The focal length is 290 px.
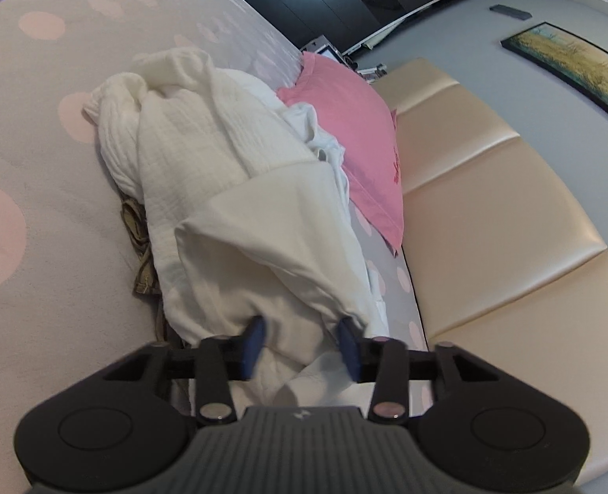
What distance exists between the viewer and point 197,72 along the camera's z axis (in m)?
0.216

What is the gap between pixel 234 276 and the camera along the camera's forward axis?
142 millimetres

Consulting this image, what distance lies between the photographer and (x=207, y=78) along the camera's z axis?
8.51 inches

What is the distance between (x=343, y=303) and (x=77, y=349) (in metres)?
0.151

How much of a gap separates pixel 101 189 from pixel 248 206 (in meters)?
0.134

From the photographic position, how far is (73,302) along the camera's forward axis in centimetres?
13.7

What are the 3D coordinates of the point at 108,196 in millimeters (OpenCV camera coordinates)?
(-149, -40, 190)

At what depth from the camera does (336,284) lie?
0.451ft

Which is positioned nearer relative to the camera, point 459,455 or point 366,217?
point 459,455

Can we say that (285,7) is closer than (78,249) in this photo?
No

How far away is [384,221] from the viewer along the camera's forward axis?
654 millimetres

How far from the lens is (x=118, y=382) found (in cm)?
6.0

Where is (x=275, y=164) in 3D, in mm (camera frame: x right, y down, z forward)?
(-20, -58, 204)

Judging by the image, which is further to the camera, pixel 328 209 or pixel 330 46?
pixel 330 46

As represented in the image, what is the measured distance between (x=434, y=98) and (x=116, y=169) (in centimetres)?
114.3

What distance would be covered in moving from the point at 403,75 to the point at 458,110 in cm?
47.8

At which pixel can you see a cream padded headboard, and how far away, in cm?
(485,210), 65.3 cm

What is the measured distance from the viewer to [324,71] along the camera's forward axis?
0.813 m
